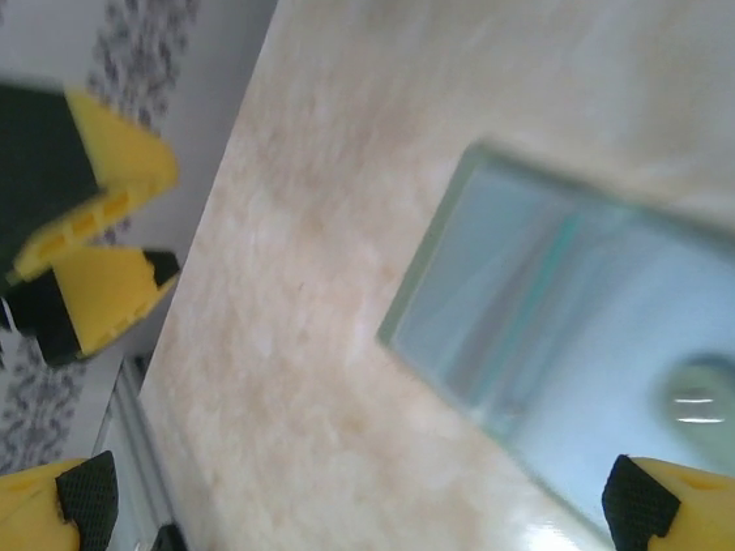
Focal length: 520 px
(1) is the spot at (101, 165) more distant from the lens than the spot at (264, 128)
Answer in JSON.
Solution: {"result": false}
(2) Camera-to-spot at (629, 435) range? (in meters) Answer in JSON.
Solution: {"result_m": 0.174}
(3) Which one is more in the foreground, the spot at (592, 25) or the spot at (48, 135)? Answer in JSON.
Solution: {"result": "spot at (48, 135)"}
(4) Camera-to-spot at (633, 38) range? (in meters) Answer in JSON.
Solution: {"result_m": 0.196}
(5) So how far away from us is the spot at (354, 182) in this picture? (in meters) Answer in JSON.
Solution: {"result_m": 0.307}
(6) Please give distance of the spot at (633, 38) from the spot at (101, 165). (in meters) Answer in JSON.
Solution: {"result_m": 0.192}
